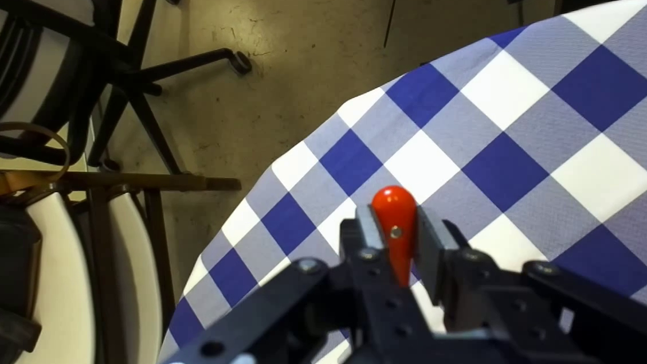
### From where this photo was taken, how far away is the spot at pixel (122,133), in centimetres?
Around 161.7 centimetres.

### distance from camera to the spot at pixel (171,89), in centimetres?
Around 148.3 centimetres.

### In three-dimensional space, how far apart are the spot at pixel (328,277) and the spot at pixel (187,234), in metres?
Around 1.386 metres.

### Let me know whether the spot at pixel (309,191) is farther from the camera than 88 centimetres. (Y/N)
N.

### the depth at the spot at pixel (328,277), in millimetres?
Around 122 millimetres.

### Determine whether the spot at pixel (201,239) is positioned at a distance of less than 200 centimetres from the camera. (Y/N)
Y.

